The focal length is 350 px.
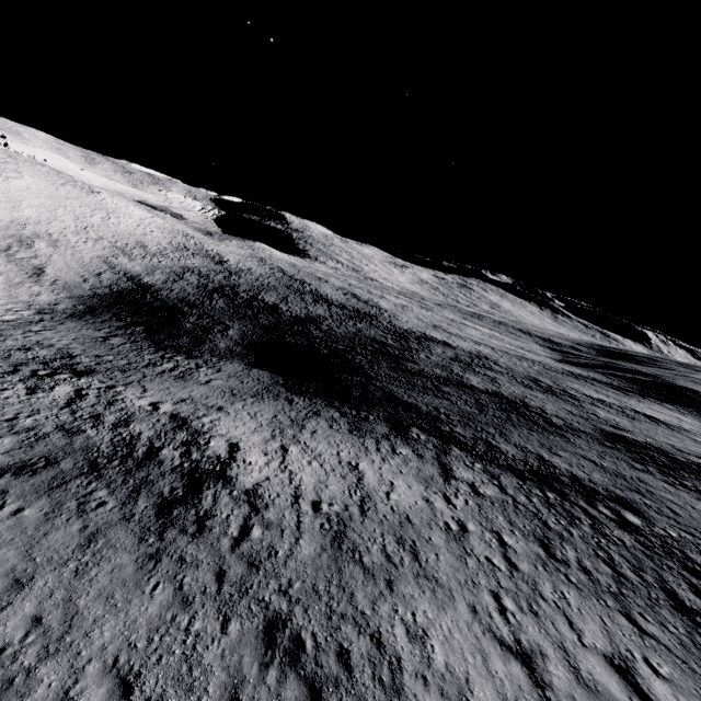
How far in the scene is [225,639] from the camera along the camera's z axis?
8.58 metres

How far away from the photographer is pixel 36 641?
25.1ft

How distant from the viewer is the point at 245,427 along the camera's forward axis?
22.3m

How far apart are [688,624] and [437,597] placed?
9.62 m

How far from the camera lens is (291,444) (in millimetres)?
20969

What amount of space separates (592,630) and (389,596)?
270 inches

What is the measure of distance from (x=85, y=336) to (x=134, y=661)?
4138 cm

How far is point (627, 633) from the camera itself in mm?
11648

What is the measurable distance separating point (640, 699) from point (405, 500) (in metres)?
9.30

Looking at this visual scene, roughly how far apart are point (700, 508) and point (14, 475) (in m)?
35.8

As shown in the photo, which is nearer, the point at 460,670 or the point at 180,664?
the point at 180,664

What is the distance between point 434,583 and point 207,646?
7.27m

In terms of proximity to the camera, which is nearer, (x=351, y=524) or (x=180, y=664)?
(x=180, y=664)

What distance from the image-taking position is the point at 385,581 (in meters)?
11.6

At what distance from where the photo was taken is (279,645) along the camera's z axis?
28.6ft

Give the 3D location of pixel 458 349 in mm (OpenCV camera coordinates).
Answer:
(20450, -104, 66438)

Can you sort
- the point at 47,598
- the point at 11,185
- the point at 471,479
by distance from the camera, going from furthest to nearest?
the point at 11,185, the point at 471,479, the point at 47,598

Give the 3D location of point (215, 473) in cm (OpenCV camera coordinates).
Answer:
(-616, 561, 1596)

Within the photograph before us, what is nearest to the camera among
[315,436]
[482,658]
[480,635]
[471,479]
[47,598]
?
[47,598]

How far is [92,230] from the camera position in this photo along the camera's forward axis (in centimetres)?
7506

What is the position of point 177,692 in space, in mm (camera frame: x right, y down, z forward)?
(-3580, 7103, 7273)

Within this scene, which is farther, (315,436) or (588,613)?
(315,436)

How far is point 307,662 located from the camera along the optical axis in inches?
333
